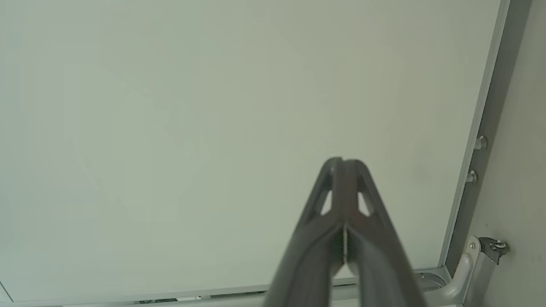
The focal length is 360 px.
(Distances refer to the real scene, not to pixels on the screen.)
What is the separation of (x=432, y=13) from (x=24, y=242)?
3.497ft

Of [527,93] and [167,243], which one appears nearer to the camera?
[527,93]

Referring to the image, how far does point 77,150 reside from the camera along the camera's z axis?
815mm

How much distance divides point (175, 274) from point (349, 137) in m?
0.601

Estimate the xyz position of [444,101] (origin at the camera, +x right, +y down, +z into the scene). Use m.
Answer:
(0.375, -0.117, 0.736)

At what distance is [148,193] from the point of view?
2.844 feet

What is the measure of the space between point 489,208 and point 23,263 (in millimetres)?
1194

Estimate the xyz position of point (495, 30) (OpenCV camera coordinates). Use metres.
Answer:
(0.439, -0.248, 0.651)

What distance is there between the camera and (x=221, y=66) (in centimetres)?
72.7

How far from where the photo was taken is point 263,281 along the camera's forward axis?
101.4 centimetres

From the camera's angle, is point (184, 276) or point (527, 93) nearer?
point (527, 93)

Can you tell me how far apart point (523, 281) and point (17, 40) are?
3.633ft

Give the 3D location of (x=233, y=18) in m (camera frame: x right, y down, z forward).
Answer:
(-0.069, -0.248, 0.683)

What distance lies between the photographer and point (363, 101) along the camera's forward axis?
74.9 centimetres

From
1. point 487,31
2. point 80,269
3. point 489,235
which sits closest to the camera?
point 487,31

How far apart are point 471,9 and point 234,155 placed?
57.0cm

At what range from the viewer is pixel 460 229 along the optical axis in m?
0.966

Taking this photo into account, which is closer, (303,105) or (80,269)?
(303,105)

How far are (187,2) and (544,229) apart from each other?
809mm

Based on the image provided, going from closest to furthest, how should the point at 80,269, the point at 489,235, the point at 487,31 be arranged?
the point at 487,31 → the point at 489,235 → the point at 80,269

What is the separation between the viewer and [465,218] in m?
0.948

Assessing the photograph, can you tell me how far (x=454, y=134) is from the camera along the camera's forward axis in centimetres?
77.4

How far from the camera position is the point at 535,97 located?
25.58 inches
